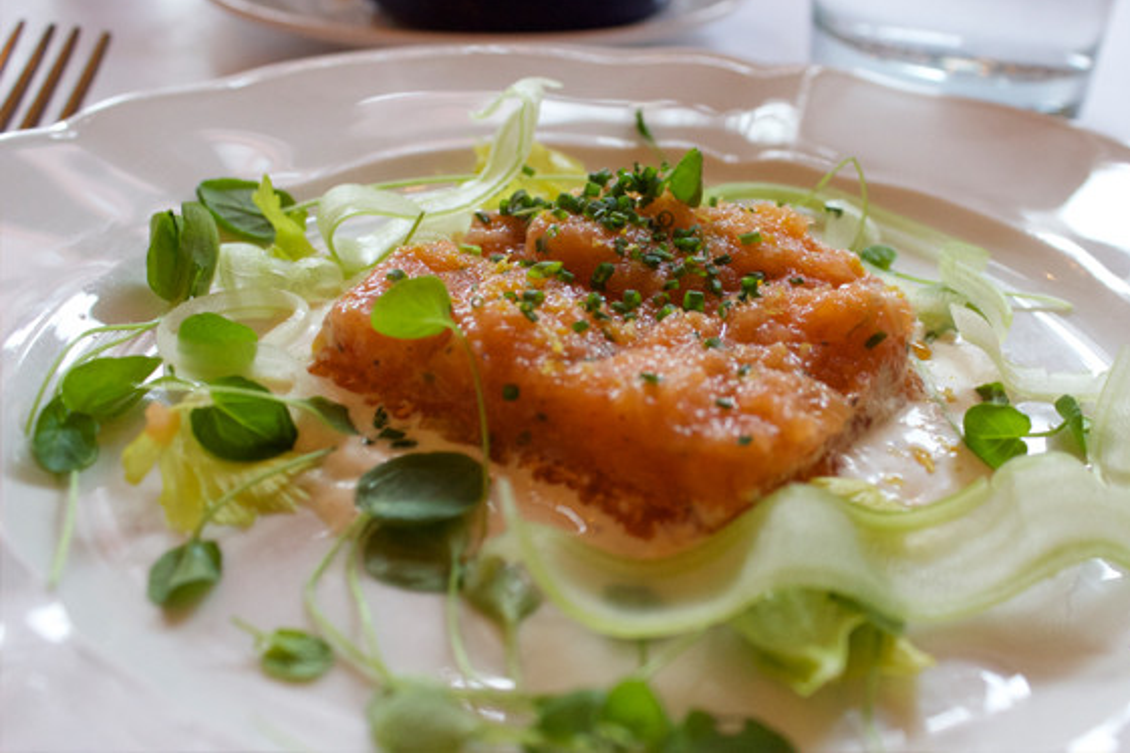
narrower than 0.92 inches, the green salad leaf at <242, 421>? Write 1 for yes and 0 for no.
1
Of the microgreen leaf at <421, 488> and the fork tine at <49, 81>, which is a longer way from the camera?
the fork tine
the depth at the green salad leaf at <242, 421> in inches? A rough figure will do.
11 inches
